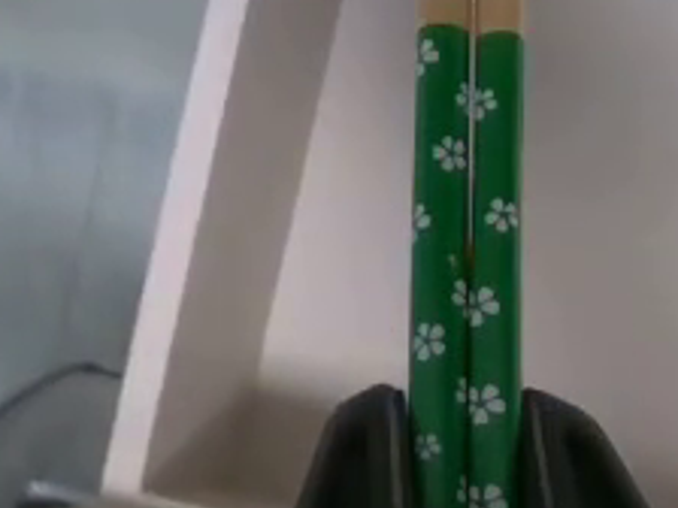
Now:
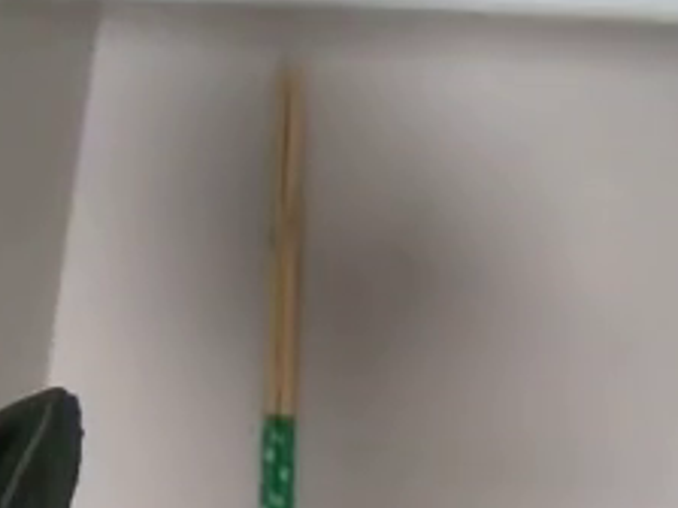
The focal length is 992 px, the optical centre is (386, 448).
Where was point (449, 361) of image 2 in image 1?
[629, 112]
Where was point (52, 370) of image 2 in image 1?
[329, 88]
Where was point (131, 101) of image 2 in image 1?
out of view
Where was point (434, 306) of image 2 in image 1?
[624, 68]
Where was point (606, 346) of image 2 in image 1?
out of view
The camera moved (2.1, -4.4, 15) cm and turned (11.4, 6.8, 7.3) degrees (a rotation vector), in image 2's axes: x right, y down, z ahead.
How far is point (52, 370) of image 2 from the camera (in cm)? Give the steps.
Match in image 1: (329, 88)
Lens distortion: small
Without the rotation = (329, 88) rotated by (-11.4, -6.8, -7.3) degrees = (183, 312)
Disparity in x = 183 - 52 = 131 px
Pixels from centre = 183 - 386 = -203 px
Depth = (focal length × move right - pixels from centre × move ahead) / disparity = (992 × 2.1 - (-203) × 15) / 131 = (2083.2 - (-3045)) / 131 = 5128.2 / 131 = 39.1 cm
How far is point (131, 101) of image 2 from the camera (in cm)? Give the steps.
Match in image 1: out of view, so can't triangulate
Depth by eye ≈ 39.8 cm
